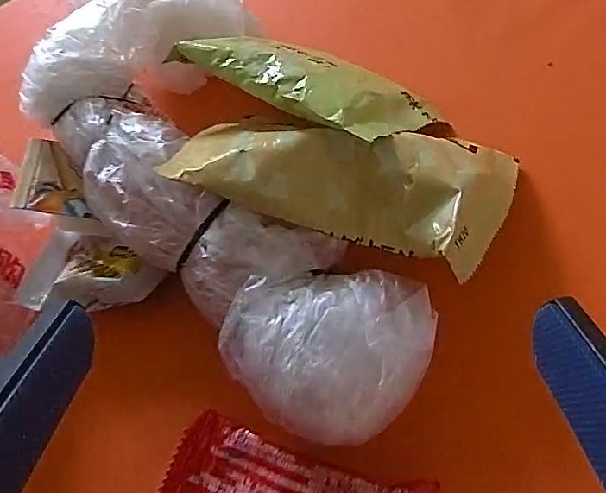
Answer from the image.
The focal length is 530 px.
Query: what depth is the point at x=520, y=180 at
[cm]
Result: About 16.8 centimeters
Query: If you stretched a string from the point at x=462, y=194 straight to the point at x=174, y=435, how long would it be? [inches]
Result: About 4.2 inches
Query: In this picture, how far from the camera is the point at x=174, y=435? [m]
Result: About 0.150 meters
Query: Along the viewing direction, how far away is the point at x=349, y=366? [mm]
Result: About 122 millimeters
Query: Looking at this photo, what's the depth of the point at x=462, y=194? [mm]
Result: About 125 millimeters
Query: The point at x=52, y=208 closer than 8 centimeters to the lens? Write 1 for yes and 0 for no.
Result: 0
